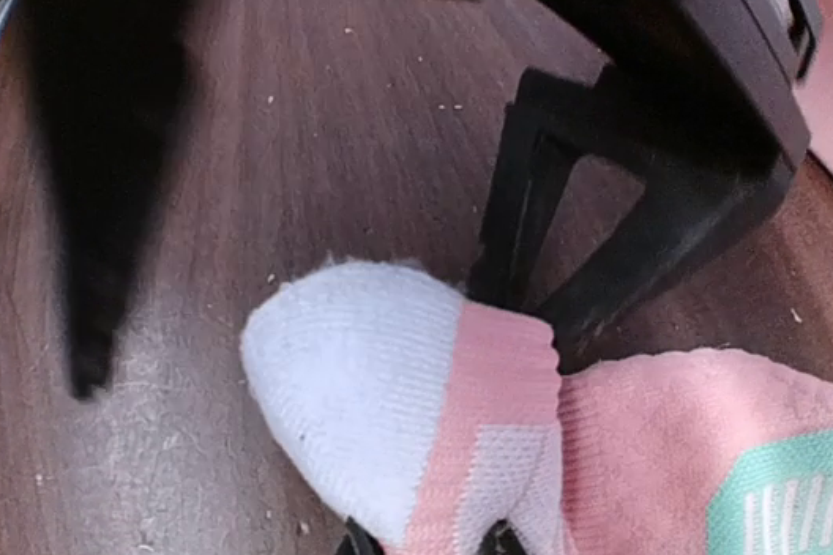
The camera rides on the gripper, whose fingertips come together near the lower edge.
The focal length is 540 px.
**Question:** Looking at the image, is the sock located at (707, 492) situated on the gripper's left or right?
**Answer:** right

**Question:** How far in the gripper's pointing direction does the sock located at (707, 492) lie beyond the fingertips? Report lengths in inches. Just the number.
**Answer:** 0.4

